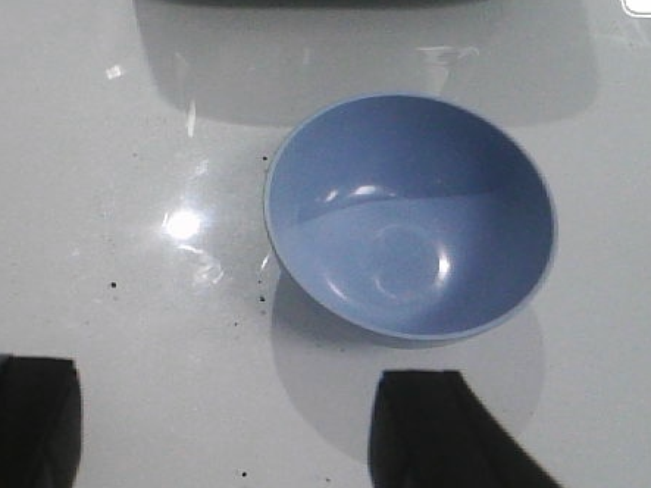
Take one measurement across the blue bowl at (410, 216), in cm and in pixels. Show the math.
Real size ≈ 13.3 cm
Edges: (273, 160), (545, 273)
Size in the image = √((545 − 273)² + (273 − 160)²) = 295 px
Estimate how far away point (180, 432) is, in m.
0.339
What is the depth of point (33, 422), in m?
0.098
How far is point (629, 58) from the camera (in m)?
0.455
